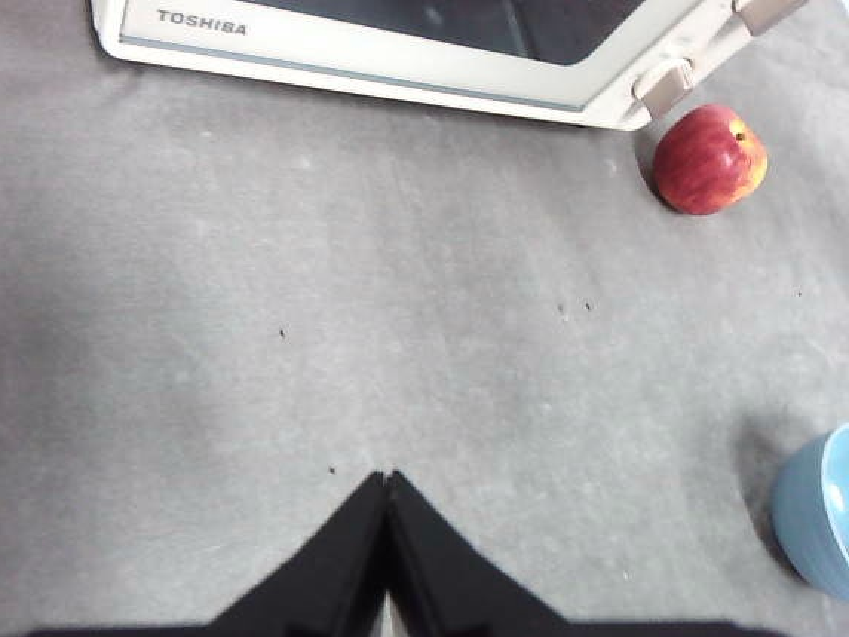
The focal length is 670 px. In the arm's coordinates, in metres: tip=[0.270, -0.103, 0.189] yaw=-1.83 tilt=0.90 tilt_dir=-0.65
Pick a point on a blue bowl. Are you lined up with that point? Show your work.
Blue bowl: at (811, 490)
Where the gripper would land if it went straight down: (200, 593)
Gap right in the image ≈ 0.350 m
Gap up in the image ≈ 0.071 m
Image right, in the arm's axes = (cos(yaw), sin(yaw)) = (cos(-1.83), sin(-1.83)) = (-0.256, -0.967)
Image up, in the arm's axes = (-sin(yaw), cos(yaw)) = (0.967, -0.256)
Move = gap right * image right + gap up * image up = 0.350 * (-0.256, -0.967) + 0.071 * (0.967, -0.256) = (-0.021, -0.357) m
Goal = tip + move = (0.270, -0.103) + (-0.021, -0.357) = (0.249, -0.460) m
Distance to move = sqrt((-0.021)^2 + (-0.357)^2) = 0.358 m
Lined up (within 0.02 m)? 0.358 >= 0.02, so no
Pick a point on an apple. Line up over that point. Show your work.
Apple: at (708, 167)
Where the gripper would land if it went straight down: (200, 593)
Gap right in the image ≈ 0.312 m
Gap up in the image ≈ 0.296 m
Image right, in the arm's axes = (cos(yaw), sin(yaw)) = (cos(-1.83), sin(-1.83)) = (-0.256, -0.967)
Image up, in the arm's axes = (-sin(yaw), cos(yaw)) = (0.967, -0.256)
Move = gap right * image right + gap up * image up = 0.312 * (-0.256, -0.967) + 0.296 * (0.967, -0.256) = (0.206, -0.377) m
Goal = tip + move = (0.270, -0.103) + (0.206, -0.377) = (0.476, -0.480) m
Distance to move = sqrt(0.206^2 + (-0.377)^2) = 0.430 m
Already lined up (within 0.02 m)? 0.430 >= 0.02, so no
